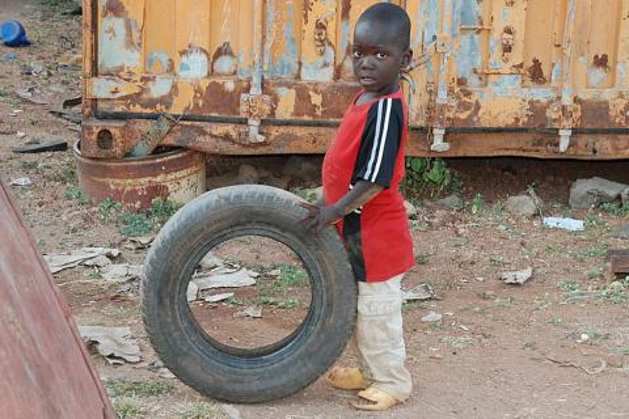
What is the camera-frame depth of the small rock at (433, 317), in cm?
812.8
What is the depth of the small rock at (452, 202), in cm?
1072.3
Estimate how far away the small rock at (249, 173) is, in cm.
1116.6
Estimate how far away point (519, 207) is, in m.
10.565
